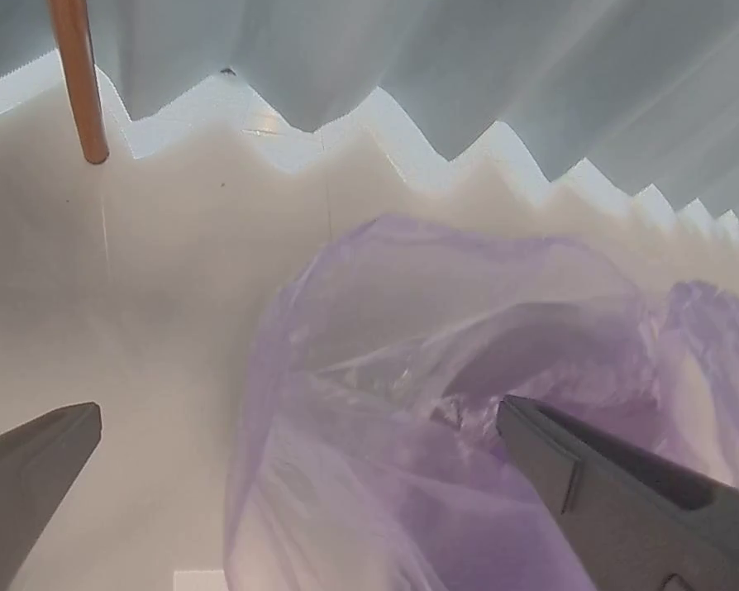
> Which is closer to where the photo was taken from, the surface at (x=18, y=75) or the surface at (x=138, y=55)?
the surface at (x=138, y=55)
> How far is it from the surface at (x=149, y=268) over to the surface at (x=138, y=55)? Use cm.
about 20.2 cm
> nearer the camera? the surface at (x=149, y=268) or the surface at (x=351, y=118)
the surface at (x=149, y=268)
> For this image, determine the depth of the surface at (x=215, y=499). Use cm.
about 35.3 cm
> Work out how far the surface at (x=182, y=499) is from the camera's viewpoint. Use cm.
about 34.0 cm
> Given 16 cm, is the surface at (x=112, y=365) nearer the camera than that?
no
